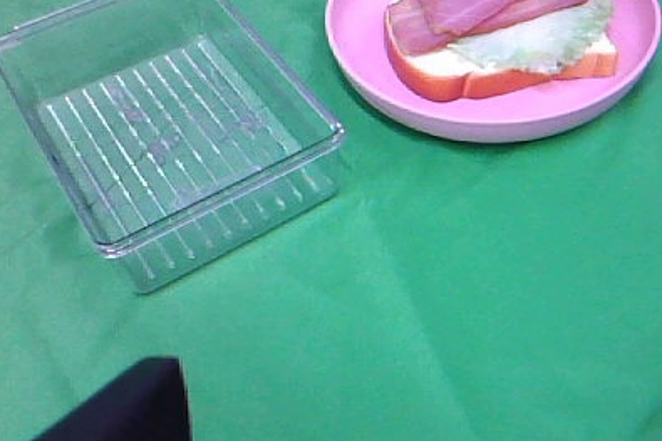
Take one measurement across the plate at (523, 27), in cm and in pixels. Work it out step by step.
Real size: about 20.8 cm
Edge pixels: (325, 27), (661, 27)
Size in pixels = 661 - 325 = 336 px
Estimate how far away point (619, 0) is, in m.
0.541
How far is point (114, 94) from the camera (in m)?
0.524
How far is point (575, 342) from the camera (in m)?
0.404
